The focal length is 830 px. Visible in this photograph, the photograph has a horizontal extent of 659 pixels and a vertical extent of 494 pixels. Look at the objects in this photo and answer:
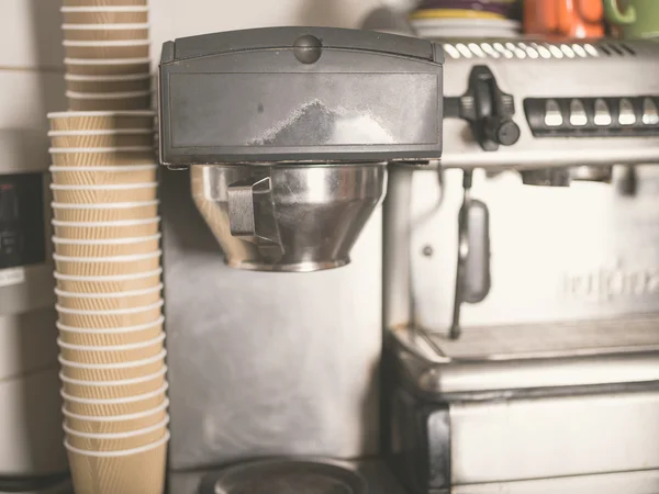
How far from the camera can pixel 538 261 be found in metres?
1.07

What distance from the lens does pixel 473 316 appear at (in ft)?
3.47

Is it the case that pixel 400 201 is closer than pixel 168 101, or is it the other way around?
pixel 168 101

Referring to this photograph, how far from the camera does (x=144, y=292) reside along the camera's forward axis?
919mm

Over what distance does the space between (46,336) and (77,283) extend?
0.24 metres

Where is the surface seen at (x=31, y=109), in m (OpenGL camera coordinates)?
(-0.38, 0.17, -1.05)

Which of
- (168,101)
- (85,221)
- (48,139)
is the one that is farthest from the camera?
(48,139)

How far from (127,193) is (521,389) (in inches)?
19.0

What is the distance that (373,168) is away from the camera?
2.77 ft

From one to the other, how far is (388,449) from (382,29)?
0.53 m

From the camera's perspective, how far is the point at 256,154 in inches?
29.0

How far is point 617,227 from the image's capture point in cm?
108

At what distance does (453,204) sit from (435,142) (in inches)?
10.8

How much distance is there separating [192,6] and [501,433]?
0.60 metres

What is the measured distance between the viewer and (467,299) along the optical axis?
3.44 feet

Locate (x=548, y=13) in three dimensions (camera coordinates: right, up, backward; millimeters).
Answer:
(271, 288, -1027)

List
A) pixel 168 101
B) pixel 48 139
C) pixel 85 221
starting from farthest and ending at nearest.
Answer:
1. pixel 48 139
2. pixel 85 221
3. pixel 168 101

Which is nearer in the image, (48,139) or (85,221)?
(85,221)

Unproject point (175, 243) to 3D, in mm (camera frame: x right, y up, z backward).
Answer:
(-182, 5, -983)

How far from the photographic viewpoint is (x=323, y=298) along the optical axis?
3.33 feet

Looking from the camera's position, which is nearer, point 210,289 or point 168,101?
point 168,101

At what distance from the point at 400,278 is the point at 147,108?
36cm

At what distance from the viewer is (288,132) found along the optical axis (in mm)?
736
